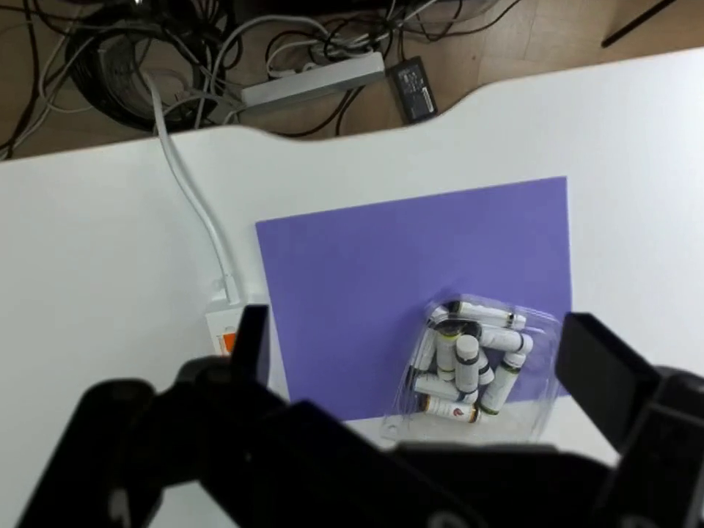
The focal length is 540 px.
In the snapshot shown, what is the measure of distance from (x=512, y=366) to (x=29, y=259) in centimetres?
54.7

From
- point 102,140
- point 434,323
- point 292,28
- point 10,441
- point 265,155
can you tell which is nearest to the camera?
point 265,155

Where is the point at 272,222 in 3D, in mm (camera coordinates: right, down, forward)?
(-85, -44, 570)

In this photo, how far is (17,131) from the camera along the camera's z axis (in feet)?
4.069

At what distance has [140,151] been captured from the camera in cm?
54.3

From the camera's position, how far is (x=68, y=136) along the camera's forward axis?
125.2 cm

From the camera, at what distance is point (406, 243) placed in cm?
58.2

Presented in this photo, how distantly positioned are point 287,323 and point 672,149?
0.436 m

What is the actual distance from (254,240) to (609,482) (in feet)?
1.703

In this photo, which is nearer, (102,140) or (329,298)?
(329,298)

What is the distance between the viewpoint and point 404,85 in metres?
1.219

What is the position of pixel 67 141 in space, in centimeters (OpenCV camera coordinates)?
(-68.4, -29.6, 125.5)

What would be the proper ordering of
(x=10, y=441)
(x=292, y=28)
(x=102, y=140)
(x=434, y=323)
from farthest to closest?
(x=102, y=140)
(x=292, y=28)
(x=10, y=441)
(x=434, y=323)

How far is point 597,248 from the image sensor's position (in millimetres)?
592

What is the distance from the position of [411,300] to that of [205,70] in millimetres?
841

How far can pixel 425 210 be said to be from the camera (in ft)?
1.876

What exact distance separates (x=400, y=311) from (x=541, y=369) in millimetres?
176

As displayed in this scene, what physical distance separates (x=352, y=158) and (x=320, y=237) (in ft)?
0.293

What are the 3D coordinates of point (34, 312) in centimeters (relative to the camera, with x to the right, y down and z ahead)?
(-36.4, 5.5, 59.4)

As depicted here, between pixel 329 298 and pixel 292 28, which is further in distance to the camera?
pixel 292 28

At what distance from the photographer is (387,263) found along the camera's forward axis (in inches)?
23.17

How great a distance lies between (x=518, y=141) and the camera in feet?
1.820

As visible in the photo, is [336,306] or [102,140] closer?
[336,306]
